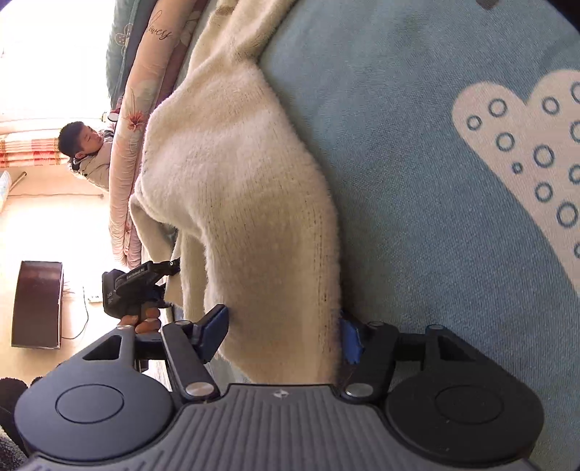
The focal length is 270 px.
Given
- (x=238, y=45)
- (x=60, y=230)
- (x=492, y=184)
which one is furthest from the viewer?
(x=60, y=230)

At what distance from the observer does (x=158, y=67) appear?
641 millimetres

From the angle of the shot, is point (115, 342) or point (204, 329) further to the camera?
point (204, 329)

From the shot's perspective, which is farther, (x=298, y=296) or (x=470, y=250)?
(x=298, y=296)

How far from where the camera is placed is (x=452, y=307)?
0.09 meters

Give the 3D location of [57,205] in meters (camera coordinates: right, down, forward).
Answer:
(-2.176, -0.423, 1.942)

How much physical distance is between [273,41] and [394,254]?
213mm

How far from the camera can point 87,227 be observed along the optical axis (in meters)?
2.03

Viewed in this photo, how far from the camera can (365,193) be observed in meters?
0.12

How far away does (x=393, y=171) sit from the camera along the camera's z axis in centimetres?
11.0

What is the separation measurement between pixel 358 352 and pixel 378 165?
0.08m

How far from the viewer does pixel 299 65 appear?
16.1 cm

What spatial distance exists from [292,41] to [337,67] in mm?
70

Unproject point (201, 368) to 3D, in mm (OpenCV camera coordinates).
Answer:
(-22, 33, 68)

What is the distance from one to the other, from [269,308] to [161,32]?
843 millimetres

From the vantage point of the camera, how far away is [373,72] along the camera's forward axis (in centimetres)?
11.1

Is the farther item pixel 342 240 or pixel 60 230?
pixel 60 230

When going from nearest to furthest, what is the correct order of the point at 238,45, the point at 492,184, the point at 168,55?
the point at 492,184
the point at 238,45
the point at 168,55

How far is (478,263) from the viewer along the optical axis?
7.9 centimetres

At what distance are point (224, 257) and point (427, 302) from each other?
4.34 inches

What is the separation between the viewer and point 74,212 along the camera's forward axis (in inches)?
79.47

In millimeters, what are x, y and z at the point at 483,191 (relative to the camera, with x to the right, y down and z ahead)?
(73, -21, 75)

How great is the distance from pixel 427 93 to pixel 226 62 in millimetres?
218
